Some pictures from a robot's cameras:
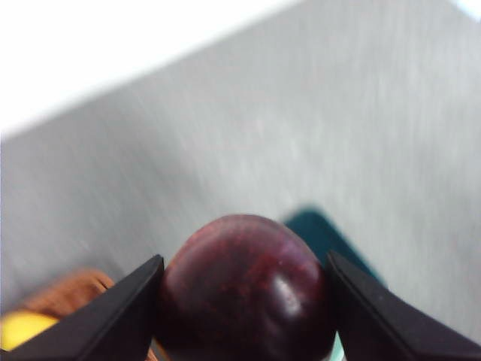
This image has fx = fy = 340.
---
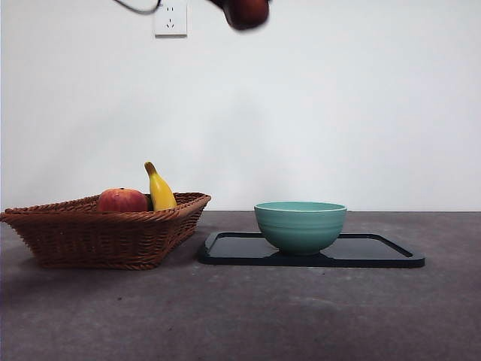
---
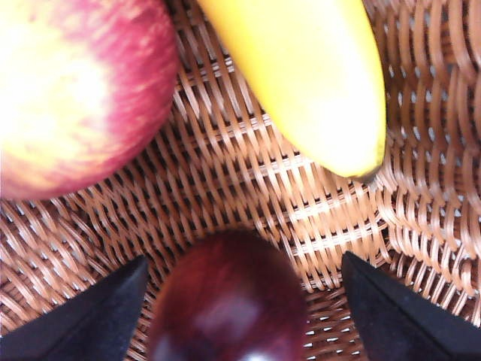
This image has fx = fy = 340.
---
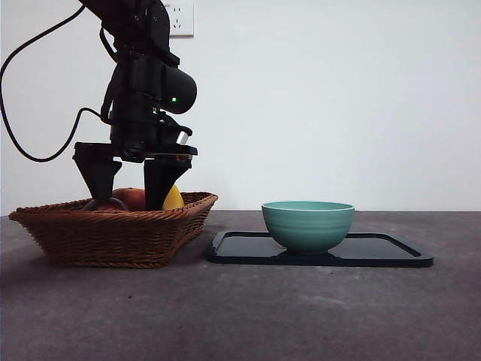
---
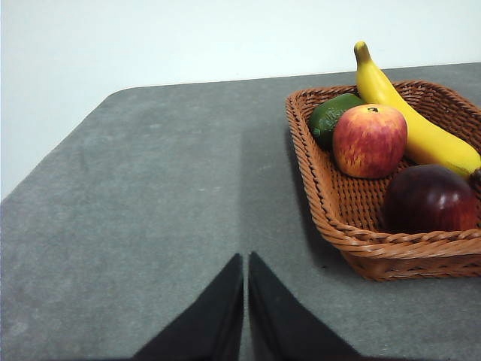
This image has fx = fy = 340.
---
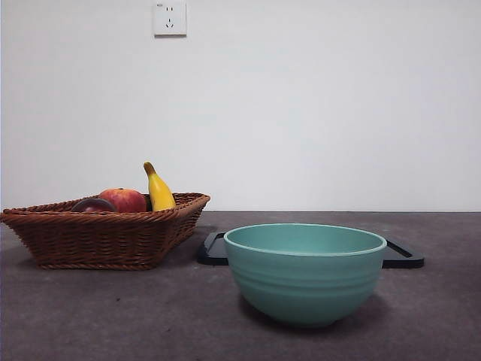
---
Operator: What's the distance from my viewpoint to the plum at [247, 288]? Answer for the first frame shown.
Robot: 89mm
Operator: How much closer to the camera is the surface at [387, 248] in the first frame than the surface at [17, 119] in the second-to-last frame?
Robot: 245mm
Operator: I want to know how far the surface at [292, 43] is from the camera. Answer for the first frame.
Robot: 691mm
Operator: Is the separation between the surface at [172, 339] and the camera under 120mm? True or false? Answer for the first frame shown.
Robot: true
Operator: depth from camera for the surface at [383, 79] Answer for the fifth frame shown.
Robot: 394mm
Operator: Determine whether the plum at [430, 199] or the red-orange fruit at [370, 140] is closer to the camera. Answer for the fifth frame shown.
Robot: the plum
